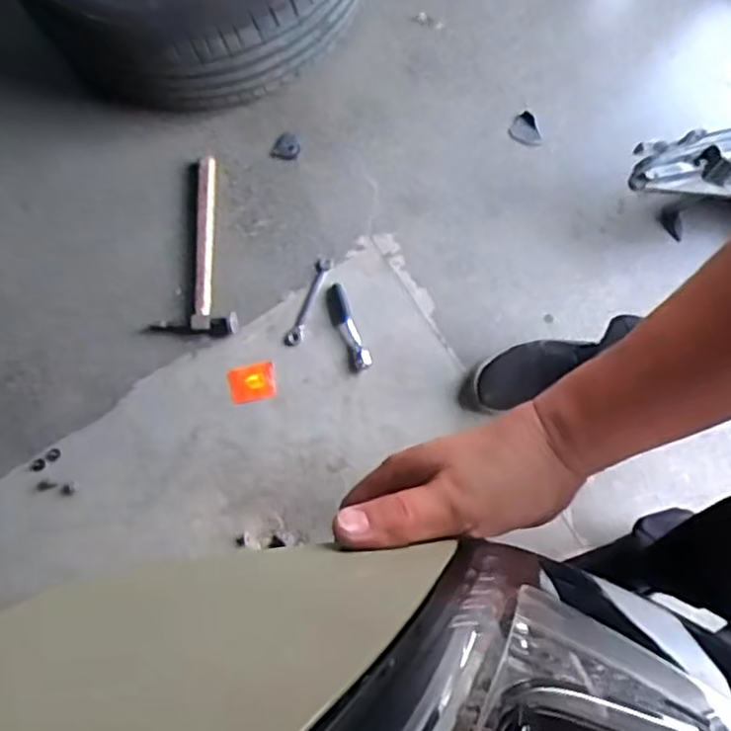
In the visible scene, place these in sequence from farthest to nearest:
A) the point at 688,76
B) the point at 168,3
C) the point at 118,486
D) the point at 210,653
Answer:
the point at 688,76, the point at 118,486, the point at 168,3, the point at 210,653

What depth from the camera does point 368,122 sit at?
119.4 centimetres

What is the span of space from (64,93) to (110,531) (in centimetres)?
80.9

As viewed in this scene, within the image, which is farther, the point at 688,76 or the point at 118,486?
the point at 688,76

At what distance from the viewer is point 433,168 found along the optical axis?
1.183 meters

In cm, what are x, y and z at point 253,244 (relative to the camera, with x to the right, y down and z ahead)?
(-19.4, -20.9, 118.4)

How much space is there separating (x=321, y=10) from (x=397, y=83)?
6.95 inches

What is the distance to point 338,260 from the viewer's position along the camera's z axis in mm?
1170

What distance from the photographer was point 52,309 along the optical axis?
3.873 feet

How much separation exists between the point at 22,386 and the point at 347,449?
0.575 m

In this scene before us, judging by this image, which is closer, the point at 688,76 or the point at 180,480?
the point at 180,480

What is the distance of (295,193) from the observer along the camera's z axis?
46.93 inches

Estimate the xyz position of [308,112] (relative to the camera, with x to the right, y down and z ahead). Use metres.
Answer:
(-0.099, -0.443, 1.198)

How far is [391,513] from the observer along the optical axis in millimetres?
333

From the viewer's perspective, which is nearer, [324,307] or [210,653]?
[210,653]

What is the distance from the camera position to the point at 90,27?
3.536 ft

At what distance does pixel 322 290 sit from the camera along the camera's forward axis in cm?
115.4

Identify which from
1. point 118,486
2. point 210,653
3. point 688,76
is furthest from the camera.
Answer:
point 688,76

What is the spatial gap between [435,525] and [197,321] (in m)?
0.886

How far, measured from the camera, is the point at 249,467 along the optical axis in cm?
113.0

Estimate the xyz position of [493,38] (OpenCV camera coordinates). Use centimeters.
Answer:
(23.0, -58.8, 122.9)

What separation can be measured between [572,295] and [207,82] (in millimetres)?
699

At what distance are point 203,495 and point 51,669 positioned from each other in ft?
2.353
